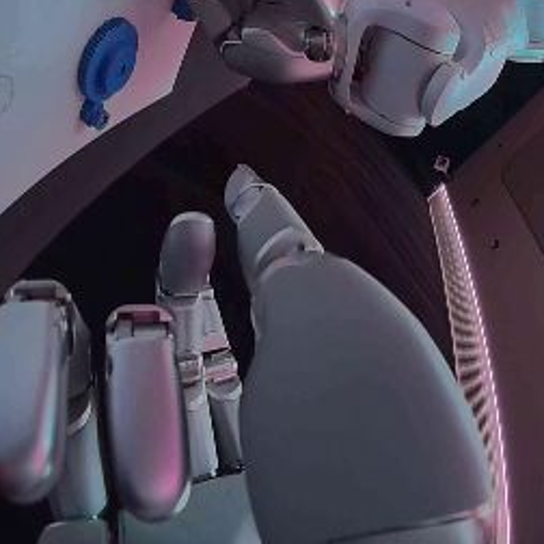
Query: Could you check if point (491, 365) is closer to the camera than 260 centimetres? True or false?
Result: true
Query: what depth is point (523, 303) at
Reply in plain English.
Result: 134 centimetres or so.
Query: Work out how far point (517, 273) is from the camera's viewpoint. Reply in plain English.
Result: 147 centimetres.
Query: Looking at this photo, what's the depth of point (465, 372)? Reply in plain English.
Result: Its depth is about 145 centimetres.
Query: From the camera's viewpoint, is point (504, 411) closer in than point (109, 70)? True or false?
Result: false
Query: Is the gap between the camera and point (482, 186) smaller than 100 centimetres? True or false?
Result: false
